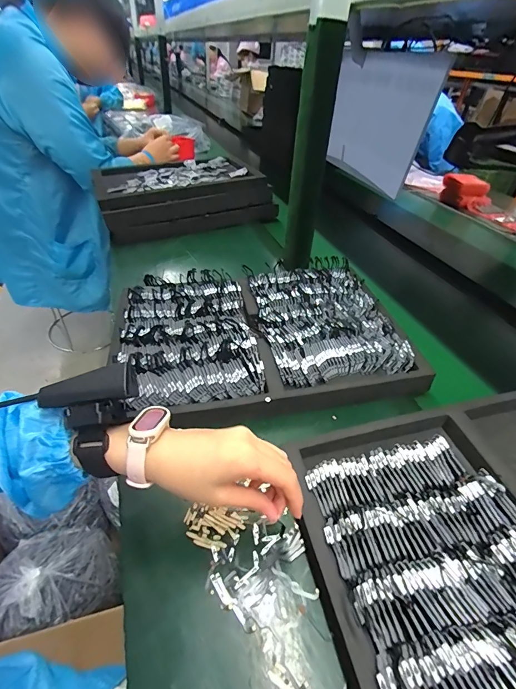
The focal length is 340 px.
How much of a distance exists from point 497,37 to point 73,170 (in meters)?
1.297

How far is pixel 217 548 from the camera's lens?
33.0 centimetres

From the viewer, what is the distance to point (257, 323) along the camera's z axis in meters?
0.536

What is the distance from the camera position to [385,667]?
242 mm

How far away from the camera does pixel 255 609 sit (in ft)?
0.968

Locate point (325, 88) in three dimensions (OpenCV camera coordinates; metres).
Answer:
(0.105, -0.400, 0.536)

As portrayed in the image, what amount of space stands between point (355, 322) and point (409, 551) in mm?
316

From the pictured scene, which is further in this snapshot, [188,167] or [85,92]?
[85,92]

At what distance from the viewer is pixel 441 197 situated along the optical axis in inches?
46.15

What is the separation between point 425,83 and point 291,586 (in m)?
0.954

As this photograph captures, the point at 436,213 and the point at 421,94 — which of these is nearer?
the point at 421,94

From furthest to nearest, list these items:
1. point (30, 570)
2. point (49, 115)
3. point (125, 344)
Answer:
point (49, 115), point (30, 570), point (125, 344)

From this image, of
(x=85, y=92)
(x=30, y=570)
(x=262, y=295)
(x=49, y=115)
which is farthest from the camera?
(x=85, y=92)

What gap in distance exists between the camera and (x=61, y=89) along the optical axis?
2.862 ft

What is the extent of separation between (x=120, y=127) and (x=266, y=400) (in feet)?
6.771

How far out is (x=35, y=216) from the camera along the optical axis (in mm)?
1095

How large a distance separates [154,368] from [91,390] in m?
0.195

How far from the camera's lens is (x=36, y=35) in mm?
918

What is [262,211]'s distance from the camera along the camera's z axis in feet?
3.070

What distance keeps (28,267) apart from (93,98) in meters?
1.338

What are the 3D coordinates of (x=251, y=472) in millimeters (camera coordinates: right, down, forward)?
(-5, 95, 255)

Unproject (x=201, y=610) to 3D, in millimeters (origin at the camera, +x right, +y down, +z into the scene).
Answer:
(-48, 227, 293)
